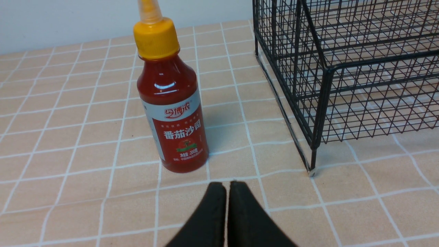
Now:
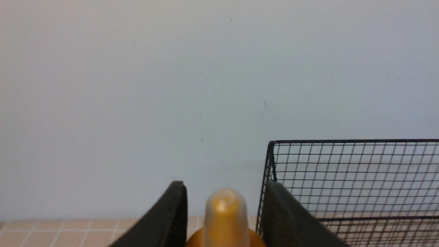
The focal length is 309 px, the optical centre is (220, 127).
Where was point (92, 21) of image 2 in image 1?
out of view
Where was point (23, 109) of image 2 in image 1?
out of view
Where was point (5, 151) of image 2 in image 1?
out of view
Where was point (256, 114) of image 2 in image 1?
out of view
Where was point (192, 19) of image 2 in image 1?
out of view
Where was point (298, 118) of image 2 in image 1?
out of view
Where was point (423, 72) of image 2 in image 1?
out of view
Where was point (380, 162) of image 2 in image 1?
out of view
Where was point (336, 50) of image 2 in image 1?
out of view
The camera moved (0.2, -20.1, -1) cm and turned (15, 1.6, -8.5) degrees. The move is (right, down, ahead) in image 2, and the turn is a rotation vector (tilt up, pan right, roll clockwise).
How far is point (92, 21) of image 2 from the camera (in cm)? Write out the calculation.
Match in image 1: out of view, so can't triangulate
Depth ≈ 38.2 cm
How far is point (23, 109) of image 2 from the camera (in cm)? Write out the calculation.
Match in image 1: out of view, so can't triangulate
Depth ≈ 44.5 cm
